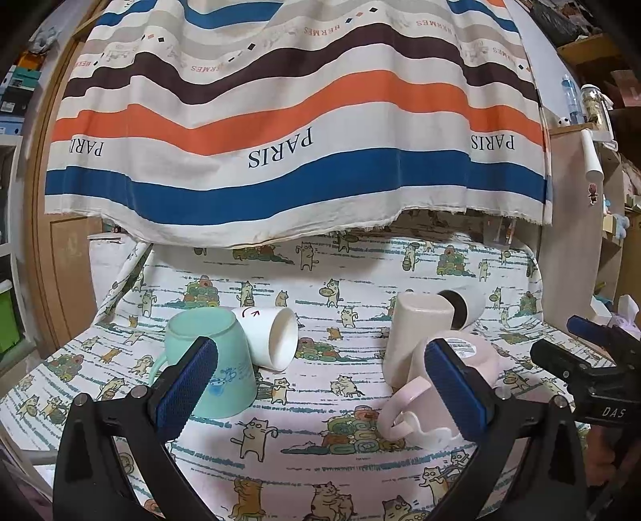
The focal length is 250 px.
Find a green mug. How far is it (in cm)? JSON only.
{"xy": [230, 391], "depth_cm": 19.6}
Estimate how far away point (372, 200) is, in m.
0.329
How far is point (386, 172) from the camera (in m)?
0.326
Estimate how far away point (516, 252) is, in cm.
46.7
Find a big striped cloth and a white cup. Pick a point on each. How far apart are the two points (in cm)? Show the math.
Big striped cloth: at (265, 122), depth ≈ 36.7 cm
White cup: at (270, 330), depth ≈ 25.3 cm
Offset in the image plane ≈ 32.2 cm
Depth offset = 36.7 - 25.3 = 11.4 cm
Total distance = sqrt(offset in the image plane^2 + depth offset^2) = sqrt(32.2^2 + 11.4^2) = 34.2 cm
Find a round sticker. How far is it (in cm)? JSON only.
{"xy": [466, 350], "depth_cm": 17.3}
